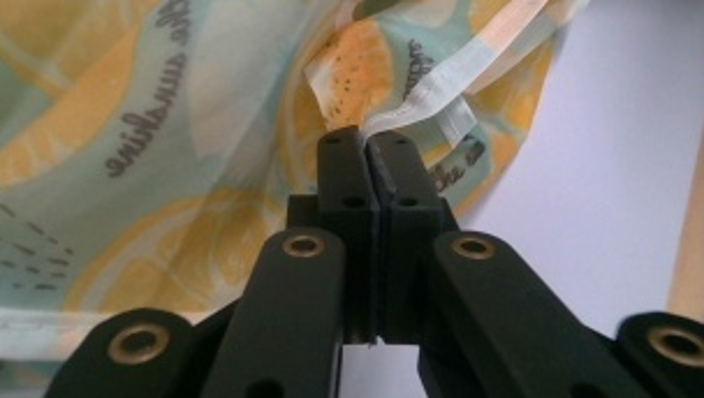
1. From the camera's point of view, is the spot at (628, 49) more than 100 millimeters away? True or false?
true
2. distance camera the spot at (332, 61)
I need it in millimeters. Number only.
143
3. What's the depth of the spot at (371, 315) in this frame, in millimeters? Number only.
89
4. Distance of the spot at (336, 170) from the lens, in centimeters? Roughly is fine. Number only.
10
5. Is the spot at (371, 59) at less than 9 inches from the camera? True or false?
true
